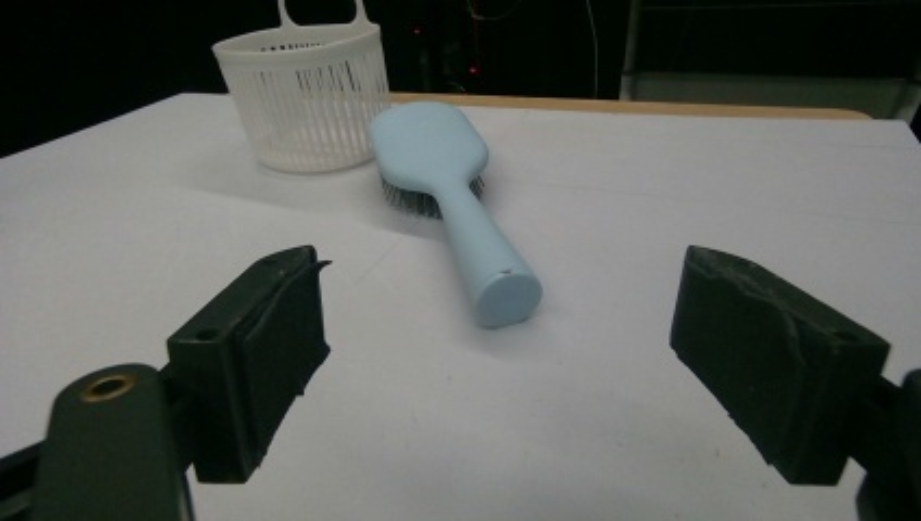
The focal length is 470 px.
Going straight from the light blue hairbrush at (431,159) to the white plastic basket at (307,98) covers 12.2 centimetres.
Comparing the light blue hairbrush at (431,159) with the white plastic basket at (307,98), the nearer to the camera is the light blue hairbrush.
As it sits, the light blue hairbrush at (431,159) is 4.5 centimetres tall.
